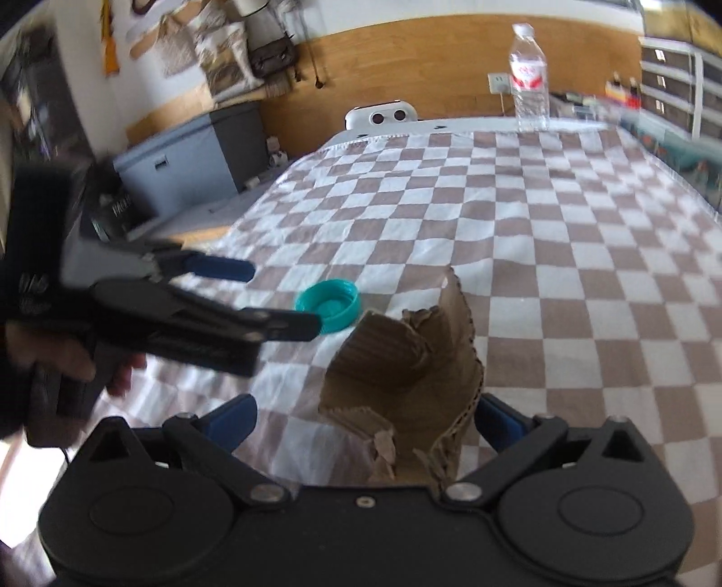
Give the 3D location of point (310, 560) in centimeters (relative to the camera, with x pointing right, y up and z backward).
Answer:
(-0.9, -3.7, -4.0)

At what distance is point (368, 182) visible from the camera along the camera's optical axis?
1.452 ft

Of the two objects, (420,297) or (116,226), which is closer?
(420,297)

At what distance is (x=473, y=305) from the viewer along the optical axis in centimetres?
23.4

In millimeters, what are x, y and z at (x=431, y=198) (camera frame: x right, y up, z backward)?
(73, 134, -371)

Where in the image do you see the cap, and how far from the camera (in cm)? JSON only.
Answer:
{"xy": [331, 307], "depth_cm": 26.0}

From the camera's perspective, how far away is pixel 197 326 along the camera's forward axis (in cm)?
13.2

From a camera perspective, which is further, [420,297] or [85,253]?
[420,297]

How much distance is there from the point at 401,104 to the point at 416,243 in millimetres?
838

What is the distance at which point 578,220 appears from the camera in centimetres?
28.9

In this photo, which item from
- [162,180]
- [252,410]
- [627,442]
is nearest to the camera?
[627,442]

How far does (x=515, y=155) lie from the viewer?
430 millimetres

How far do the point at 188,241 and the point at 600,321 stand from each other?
132.4 cm

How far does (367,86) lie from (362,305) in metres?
1.276

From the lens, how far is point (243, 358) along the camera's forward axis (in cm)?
14.1

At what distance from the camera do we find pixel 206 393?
224 mm

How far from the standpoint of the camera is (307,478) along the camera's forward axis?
0.166 m

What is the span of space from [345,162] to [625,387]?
20.10 inches
